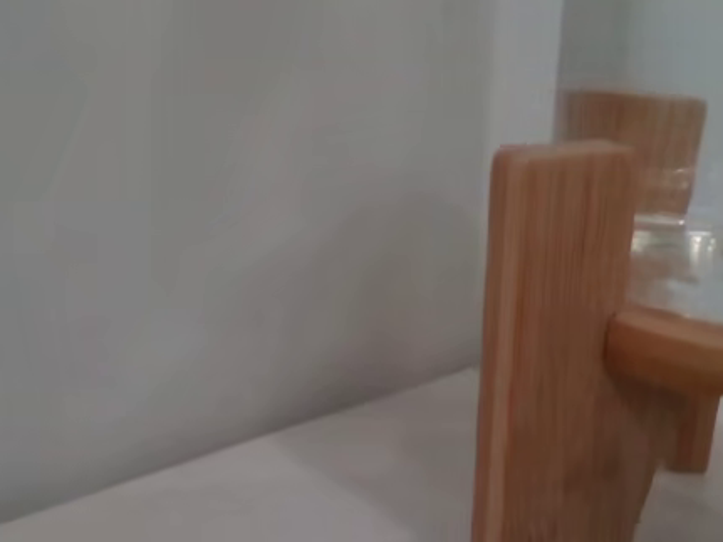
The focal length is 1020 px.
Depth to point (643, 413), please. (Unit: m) around 0.254 m
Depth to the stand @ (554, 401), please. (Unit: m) around 0.240 m
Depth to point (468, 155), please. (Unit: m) around 0.447 m
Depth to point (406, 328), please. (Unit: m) around 0.451 m
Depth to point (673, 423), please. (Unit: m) around 0.260 m
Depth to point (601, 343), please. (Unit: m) around 0.241 m
